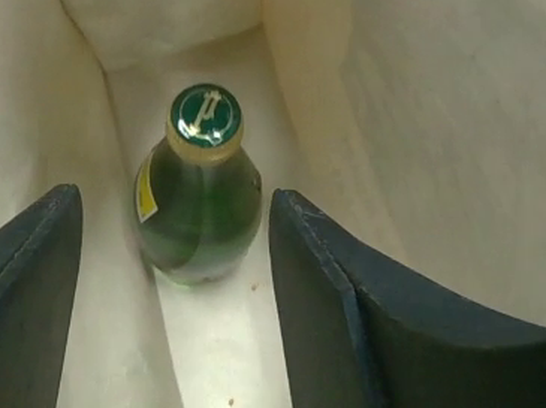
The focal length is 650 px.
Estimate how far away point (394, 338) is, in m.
0.068
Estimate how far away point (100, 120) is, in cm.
39.7
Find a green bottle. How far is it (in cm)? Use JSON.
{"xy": [198, 186], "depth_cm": 26.9}
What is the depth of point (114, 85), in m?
0.420
